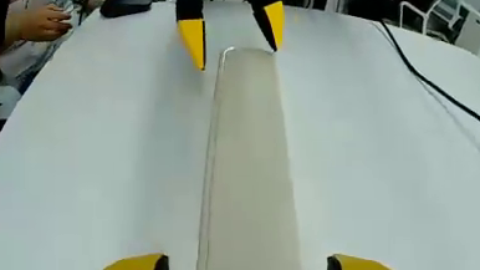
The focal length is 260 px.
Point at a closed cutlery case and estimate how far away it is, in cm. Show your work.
Location: (251, 184)
Endpoints: (204, 180), (291, 180)
Span in pixels = 291 − 204 = 87 px
Real span ≈ 6.6 cm
Depth = focal length × real span ÷ span in pixels = 260 × 6.6 ÷ 87 = 19.7 cm
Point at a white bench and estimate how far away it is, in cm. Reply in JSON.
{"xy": [414, 215], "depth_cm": 18.6}
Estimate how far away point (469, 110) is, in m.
0.265
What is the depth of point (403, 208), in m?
0.191
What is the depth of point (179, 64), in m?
0.288
